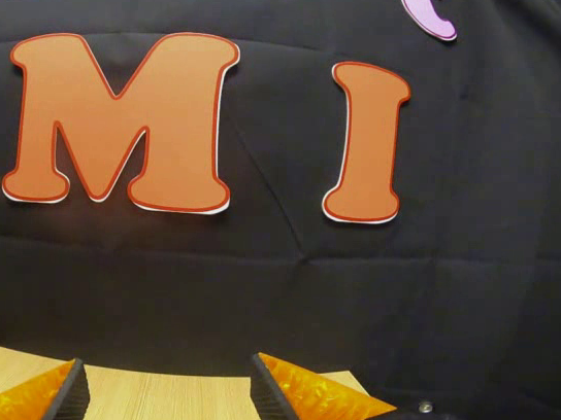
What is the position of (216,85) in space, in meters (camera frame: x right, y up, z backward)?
(-0.081, 0.203, -0.440)

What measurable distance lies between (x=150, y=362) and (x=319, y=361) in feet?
1.09

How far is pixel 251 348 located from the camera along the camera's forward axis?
554 millimetres

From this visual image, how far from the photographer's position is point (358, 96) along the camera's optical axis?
51.3cm

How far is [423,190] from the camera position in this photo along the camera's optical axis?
576 millimetres

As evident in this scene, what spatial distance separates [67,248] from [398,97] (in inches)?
24.76

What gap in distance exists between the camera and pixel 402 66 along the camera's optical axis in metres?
0.54

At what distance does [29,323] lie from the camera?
435 mm

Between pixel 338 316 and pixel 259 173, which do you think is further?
pixel 338 316

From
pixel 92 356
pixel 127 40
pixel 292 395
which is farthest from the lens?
pixel 92 356

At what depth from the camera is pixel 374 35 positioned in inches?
20.57

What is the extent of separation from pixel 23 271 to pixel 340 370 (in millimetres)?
658

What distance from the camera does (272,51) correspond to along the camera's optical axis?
46.7 centimetres

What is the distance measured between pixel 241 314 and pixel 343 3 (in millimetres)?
660

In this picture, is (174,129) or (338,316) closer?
(174,129)

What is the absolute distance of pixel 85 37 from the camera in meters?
0.38

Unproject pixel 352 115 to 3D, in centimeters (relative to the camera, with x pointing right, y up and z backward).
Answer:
(12.6, 16.7, -51.2)

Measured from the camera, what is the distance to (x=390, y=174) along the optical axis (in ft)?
1.79

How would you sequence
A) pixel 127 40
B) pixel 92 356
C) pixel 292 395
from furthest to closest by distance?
1. pixel 92 356
2. pixel 127 40
3. pixel 292 395

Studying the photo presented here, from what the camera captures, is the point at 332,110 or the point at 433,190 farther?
the point at 433,190

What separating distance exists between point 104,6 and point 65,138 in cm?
27.2

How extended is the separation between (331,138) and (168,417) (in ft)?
1.86

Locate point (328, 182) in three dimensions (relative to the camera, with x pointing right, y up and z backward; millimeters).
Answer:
(77, 47, -515)
